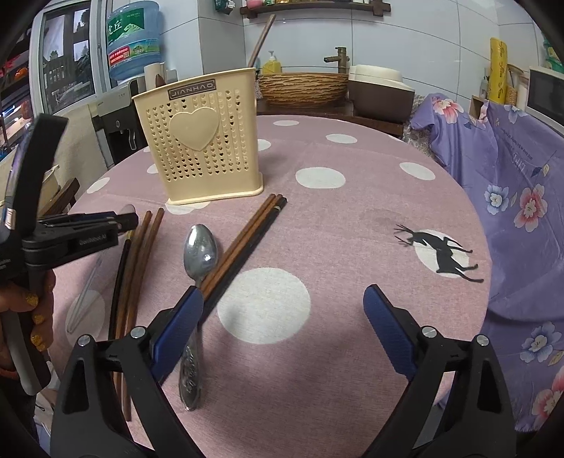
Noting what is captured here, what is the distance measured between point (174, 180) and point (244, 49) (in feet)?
3.780

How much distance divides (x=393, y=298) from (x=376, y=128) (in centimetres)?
64.3

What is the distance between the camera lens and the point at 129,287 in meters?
0.163

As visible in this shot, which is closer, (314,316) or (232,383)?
(232,383)

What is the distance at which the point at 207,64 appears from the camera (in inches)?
28.01

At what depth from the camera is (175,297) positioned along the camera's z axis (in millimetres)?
161

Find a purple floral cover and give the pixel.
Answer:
[522, 183]

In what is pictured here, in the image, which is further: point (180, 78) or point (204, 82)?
point (180, 78)

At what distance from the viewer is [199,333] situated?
13.7 centimetres

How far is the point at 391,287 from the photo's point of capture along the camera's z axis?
0.159 metres

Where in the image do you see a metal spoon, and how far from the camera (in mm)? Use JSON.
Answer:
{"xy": [199, 257], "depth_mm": 174}

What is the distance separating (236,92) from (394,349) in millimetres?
238

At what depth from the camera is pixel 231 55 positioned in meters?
0.830

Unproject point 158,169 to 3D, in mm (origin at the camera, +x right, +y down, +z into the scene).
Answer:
(-155, -73, 232)

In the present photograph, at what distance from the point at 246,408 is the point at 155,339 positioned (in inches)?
3.17

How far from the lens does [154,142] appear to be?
0.674ft

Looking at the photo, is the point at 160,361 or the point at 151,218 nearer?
the point at 160,361

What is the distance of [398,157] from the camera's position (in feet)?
1.191

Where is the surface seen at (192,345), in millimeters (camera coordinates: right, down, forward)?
(-63, 83, 127)
